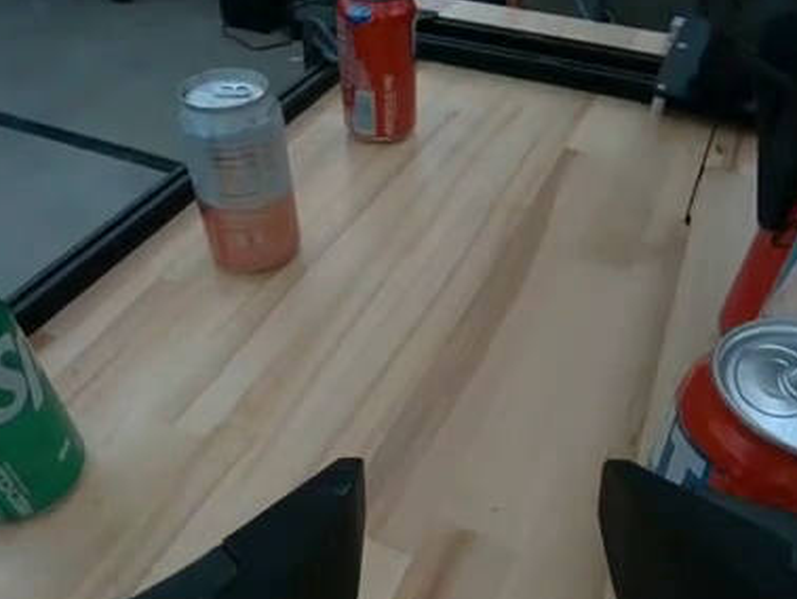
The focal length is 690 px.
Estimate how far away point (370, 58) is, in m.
0.55
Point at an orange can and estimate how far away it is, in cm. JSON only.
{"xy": [789, 433], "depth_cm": 18.2}
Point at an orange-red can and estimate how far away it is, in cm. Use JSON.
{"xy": [363, 49], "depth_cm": 55.0}
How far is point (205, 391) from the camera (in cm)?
41.1
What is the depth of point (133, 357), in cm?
42.9
